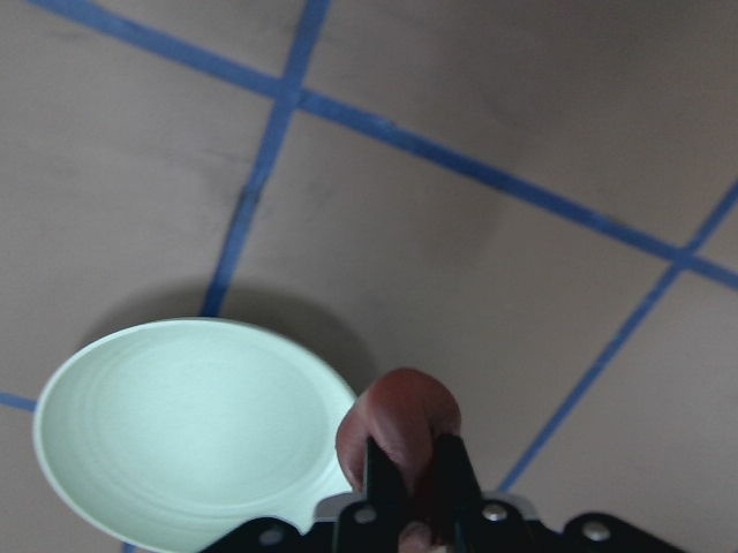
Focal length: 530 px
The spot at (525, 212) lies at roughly 28.4 cm from the camera.
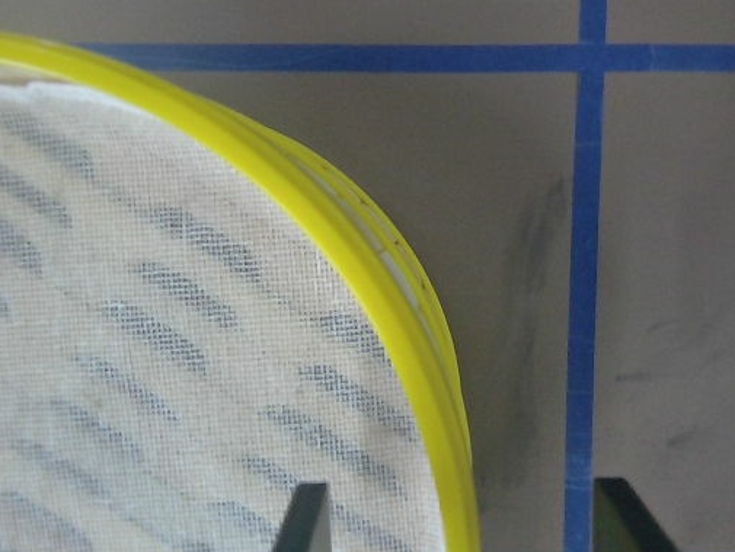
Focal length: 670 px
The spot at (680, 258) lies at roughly 24.3 cm from the camera.
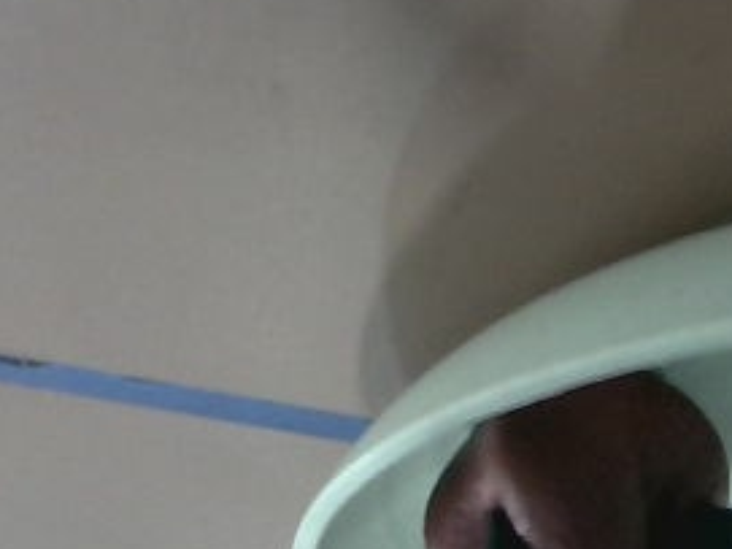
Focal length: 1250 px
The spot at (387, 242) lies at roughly 15.0 cm from the camera.
